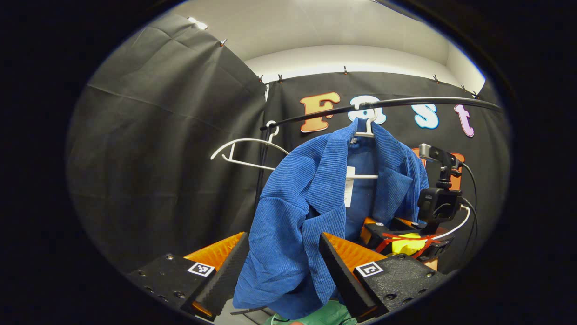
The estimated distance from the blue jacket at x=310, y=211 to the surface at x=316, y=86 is 100.0 centimetres.
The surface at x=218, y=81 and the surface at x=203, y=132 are 35.0 centimetres apart.
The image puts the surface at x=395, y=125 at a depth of 66.9 centimetres.
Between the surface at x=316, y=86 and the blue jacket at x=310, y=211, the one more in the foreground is the blue jacket at x=310, y=211.
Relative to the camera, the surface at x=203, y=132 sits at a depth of 60.8 centimetres.
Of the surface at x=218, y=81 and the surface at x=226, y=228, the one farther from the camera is the surface at x=226, y=228.
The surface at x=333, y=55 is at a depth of 130.9 centimetres.
